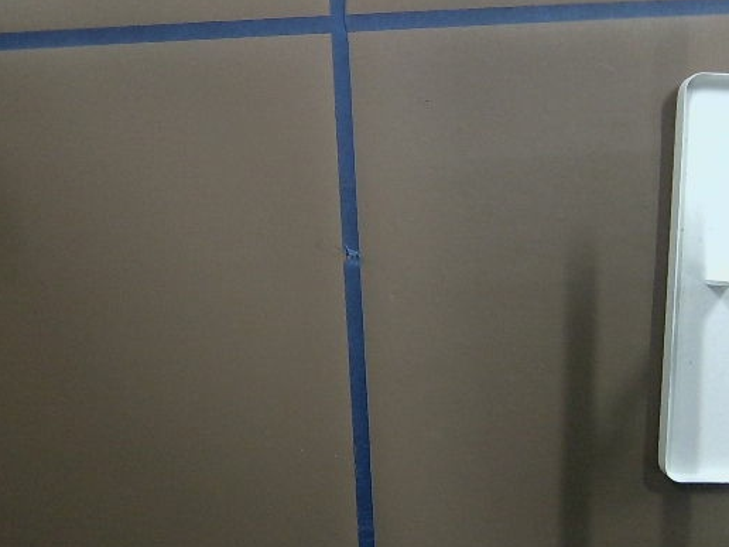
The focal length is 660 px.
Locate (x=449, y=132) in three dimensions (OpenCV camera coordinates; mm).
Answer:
(50, -83, 390)

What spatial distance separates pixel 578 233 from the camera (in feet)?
1.30

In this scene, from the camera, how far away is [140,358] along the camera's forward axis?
384mm

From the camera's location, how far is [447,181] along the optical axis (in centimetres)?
39.1

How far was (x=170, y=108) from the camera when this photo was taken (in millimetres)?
380

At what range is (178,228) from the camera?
382 mm

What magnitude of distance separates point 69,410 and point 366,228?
8.16 inches

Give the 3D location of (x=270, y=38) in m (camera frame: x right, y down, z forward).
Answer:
(-0.054, -0.135, 0.382)

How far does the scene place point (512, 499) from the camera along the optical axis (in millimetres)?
398

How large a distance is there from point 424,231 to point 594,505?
0.20 metres

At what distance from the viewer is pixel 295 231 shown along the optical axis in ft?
1.27

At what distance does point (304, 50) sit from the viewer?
1.258ft

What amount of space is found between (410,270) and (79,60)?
227 mm

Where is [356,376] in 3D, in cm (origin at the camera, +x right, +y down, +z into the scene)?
(-0.5, 6.2, 39.1)

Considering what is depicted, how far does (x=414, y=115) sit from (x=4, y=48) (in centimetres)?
23.9

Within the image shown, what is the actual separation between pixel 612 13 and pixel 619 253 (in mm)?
140

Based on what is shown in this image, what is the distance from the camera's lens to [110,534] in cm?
38.6

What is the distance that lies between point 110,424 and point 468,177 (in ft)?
0.85
